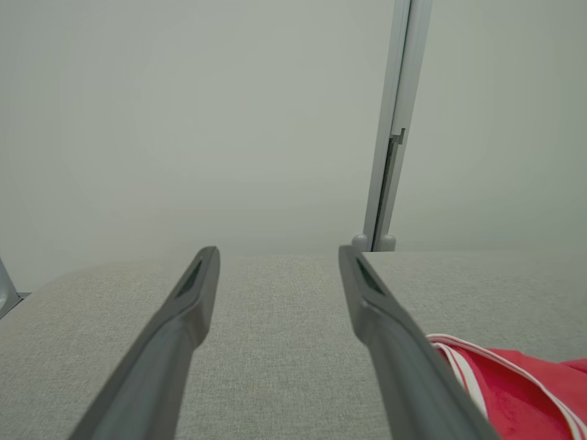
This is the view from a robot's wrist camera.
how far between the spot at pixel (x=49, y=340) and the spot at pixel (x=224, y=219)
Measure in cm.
48.7 centimetres
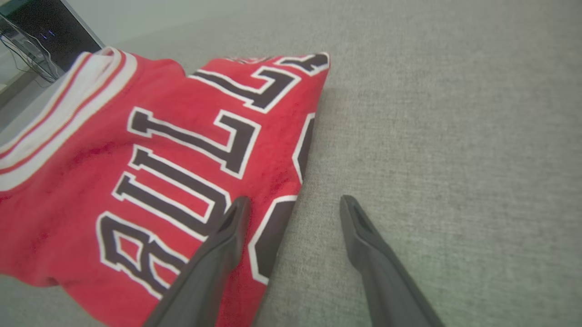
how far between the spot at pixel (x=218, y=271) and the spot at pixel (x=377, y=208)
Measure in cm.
7.2 centimetres
